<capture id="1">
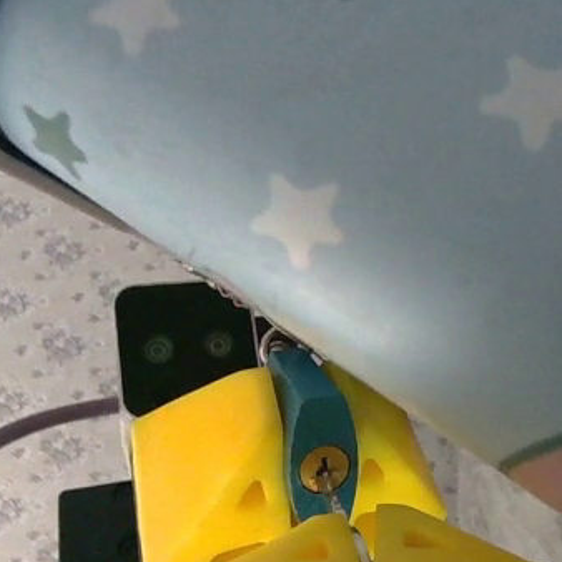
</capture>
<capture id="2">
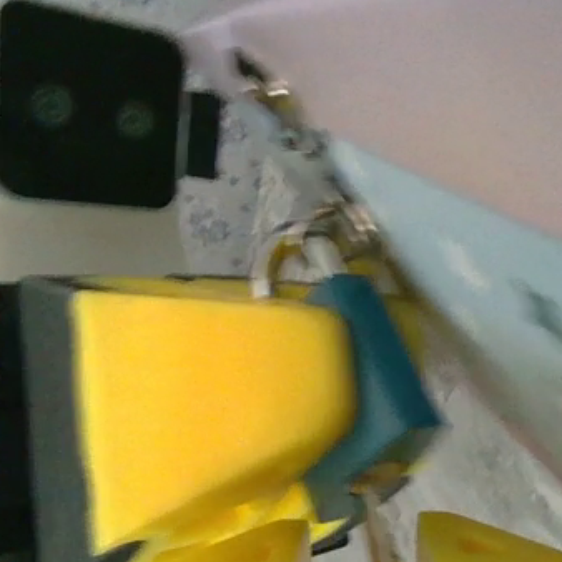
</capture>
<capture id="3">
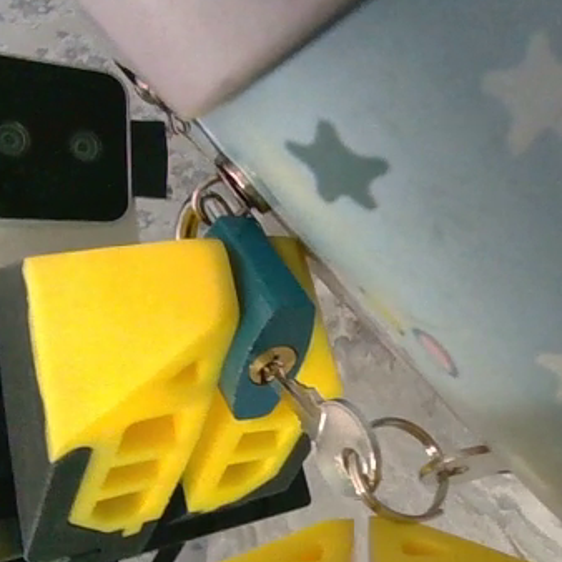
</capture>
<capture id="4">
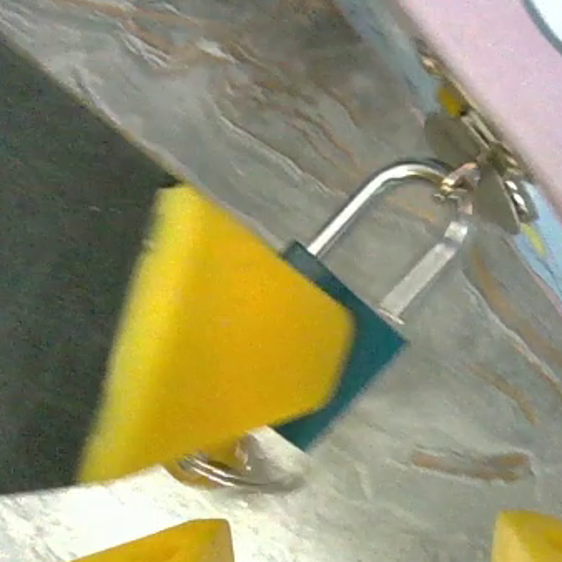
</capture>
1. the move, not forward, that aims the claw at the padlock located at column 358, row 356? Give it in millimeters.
left: 1 and up: 21
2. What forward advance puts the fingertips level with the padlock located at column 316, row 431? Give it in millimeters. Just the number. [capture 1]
13
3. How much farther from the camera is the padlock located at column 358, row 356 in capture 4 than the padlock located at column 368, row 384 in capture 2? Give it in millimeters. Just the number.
25
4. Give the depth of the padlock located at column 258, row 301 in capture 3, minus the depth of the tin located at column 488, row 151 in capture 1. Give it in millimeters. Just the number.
51
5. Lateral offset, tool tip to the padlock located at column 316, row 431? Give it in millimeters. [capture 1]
left: 7
